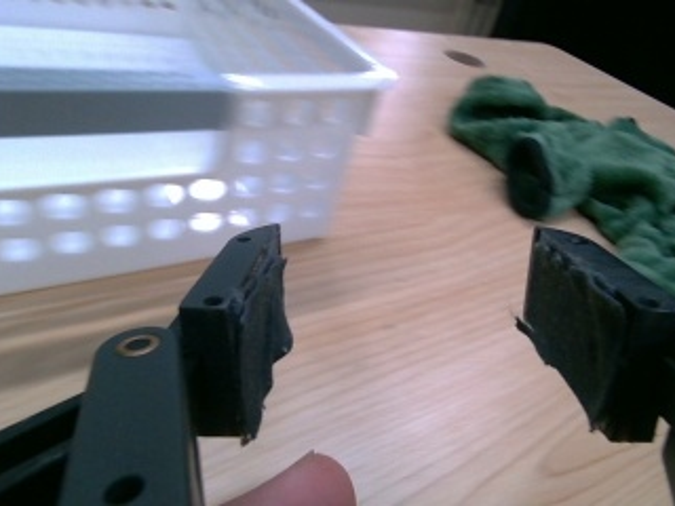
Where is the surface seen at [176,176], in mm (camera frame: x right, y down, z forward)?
(-54, -26, 158)

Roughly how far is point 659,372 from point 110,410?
7.9 centimetres

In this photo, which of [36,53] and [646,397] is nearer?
[646,397]

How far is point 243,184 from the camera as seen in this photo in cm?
17.3

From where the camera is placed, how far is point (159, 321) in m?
0.167

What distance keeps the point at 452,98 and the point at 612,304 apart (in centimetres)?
37.5

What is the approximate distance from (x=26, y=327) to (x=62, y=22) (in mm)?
282

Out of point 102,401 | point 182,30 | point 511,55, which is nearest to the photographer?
point 102,401

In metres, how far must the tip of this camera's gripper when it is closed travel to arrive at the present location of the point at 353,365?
0.069

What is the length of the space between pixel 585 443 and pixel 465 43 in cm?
54.5

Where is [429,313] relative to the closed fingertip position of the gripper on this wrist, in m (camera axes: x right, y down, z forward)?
(0.024, 0.024, 0.084)

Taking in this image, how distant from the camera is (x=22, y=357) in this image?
147mm

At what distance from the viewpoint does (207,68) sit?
33.6cm

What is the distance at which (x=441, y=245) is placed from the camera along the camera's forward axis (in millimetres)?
235

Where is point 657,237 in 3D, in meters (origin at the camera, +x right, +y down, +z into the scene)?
(0.186, -0.009, 0.255)

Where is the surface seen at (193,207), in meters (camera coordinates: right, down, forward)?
(-0.053, -0.017, 0.171)

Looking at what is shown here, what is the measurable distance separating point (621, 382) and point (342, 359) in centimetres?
10.8

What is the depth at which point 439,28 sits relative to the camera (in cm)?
172.2

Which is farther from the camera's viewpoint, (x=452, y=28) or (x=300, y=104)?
(x=452, y=28)

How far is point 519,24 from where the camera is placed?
1.462 metres

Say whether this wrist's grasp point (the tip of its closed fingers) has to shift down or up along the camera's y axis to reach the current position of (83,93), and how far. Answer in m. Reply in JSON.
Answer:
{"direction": "up", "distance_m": 0.042}

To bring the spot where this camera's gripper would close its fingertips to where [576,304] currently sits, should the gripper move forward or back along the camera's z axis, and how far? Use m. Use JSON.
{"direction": "back", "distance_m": 0.029}

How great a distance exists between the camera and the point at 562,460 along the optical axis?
0.153 metres

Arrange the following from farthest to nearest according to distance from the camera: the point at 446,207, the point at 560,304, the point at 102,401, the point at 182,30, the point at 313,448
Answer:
the point at 182,30, the point at 446,207, the point at 313,448, the point at 560,304, the point at 102,401

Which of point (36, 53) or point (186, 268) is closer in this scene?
point (186, 268)

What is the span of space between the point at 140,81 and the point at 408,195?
0.557 feet

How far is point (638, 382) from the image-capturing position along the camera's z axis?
0.230 feet
